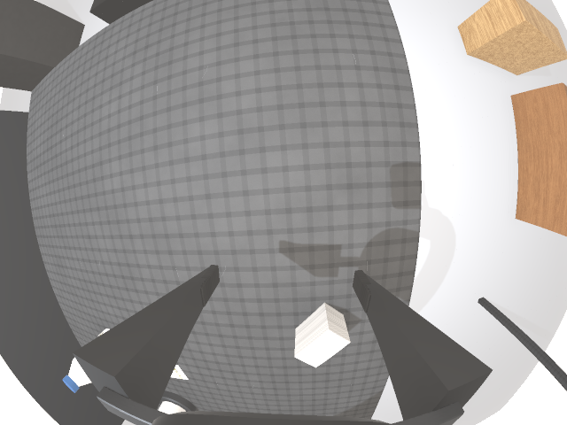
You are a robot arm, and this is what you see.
To face point (266, 171) head-on, the hand should translate 21 mm to the left and 67 mm up.
For a straight-on approach to point (182, 31), shift the end effector 129 mm to the left and 251 mm up.
Measured against the claw, the block lies right.
Measured against the claw, point (190, 142) lies left.
The gripper's remaining advance to be level with the block is 36 mm.
The camera is separated from point (190, 142) by 212 mm.
